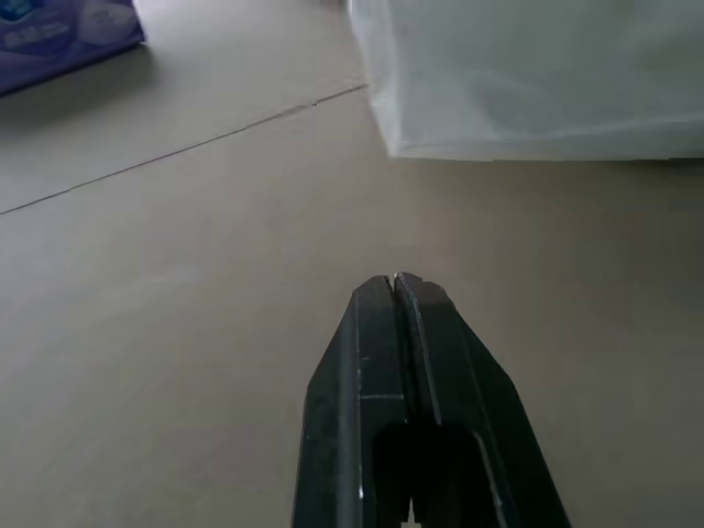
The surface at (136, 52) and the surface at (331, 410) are 14.0in apart.
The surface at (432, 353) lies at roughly 2.5in from the camera.
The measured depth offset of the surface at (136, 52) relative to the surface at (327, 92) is 3.0in.
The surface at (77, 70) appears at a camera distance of 12.1in.
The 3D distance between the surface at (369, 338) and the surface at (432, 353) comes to 0.4in.
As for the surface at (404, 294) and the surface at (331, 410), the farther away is the surface at (404, 294).
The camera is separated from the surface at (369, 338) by 2.7in.
